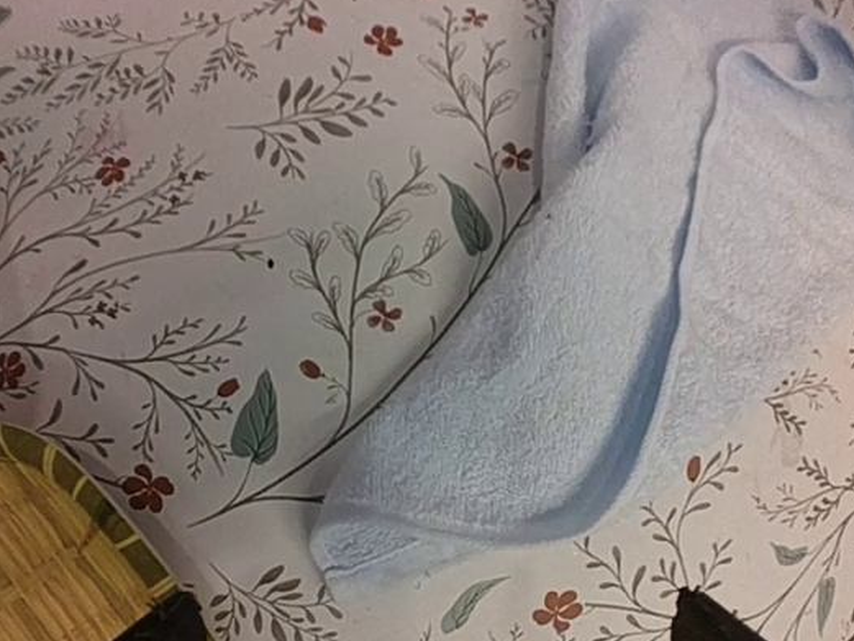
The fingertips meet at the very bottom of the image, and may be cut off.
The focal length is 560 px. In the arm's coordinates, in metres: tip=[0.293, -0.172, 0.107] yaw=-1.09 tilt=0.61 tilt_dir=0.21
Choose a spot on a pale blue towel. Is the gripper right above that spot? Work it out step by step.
Pale blue towel: pixel (743, 171)
Spot straight below the gripper: (390, 534)
Error right in the picture ≈ 0.173 m
Error up in the picture ≈ 0.159 m
Picture right, in the arm's axes = (cos(yaw), sin(yaw)) = (cos(-1.09), sin(-1.09)) = (0.462, -0.887)
Picture up, in the arm's axes = (-sin(yaw), cos(yaw)) = (0.887, 0.462)
Move = error right * picture right + error up * picture up = 0.173 * (0.462, -0.887) + 0.159 * (0.887, 0.462) = (0.221, -0.080) m
Target = tip + move = (0.293, -0.172) + (0.221, -0.080) = (0.514, -0.252) m
Length of the move = sqrt(0.221^2 + (-0.080)^2) = 0.235 m
Lined up (within 0.02 m)? 0.235 >= 0.02, so no
